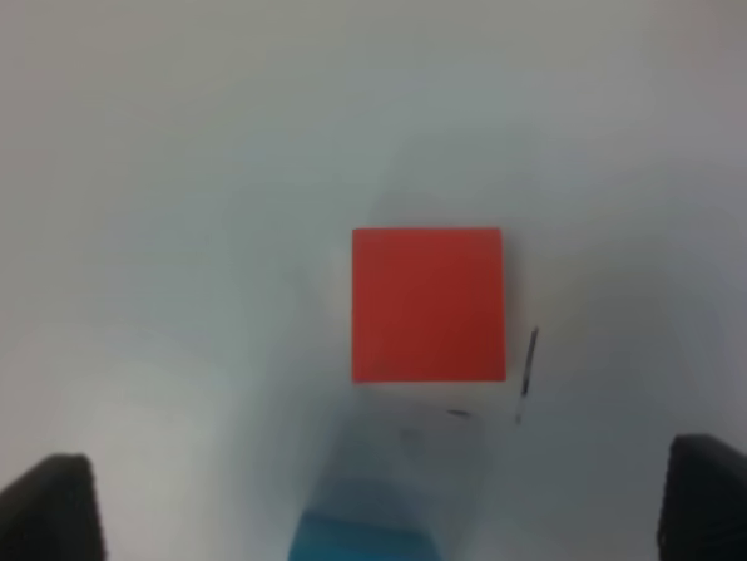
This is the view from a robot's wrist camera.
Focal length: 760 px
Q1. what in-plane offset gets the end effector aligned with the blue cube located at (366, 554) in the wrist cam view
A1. 0.3 cm right, then 5.9 cm down

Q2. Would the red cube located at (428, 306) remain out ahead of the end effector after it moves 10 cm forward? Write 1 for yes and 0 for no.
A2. 0

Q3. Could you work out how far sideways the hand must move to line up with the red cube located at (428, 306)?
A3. 2.0 cm right

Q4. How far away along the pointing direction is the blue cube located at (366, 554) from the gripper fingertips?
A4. 5.1 cm

